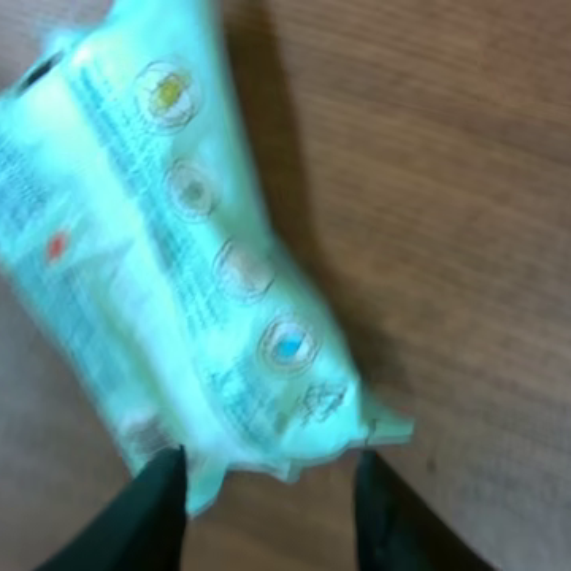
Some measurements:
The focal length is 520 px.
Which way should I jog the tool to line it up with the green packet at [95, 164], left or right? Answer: left
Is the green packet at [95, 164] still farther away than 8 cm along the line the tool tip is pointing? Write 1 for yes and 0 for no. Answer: 0
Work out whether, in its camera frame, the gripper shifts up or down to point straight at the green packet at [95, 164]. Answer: up
